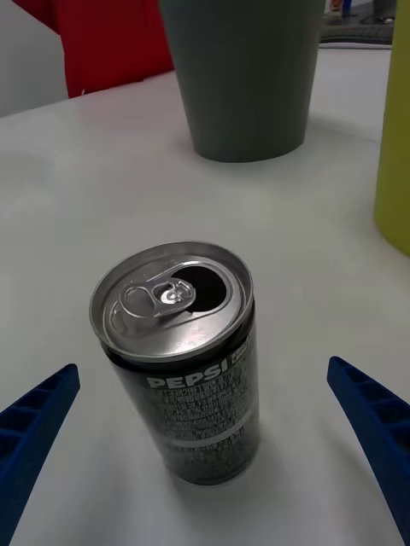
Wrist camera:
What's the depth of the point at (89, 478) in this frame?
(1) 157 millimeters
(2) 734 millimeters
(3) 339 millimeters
(1) 157 millimeters

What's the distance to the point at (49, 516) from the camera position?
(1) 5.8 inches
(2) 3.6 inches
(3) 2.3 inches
(1) 5.8 inches

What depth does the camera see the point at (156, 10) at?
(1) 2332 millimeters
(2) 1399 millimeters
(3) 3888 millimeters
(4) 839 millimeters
(4) 839 millimeters

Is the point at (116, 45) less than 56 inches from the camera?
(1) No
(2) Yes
(2) Yes

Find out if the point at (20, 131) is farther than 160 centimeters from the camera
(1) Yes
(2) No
(2) No

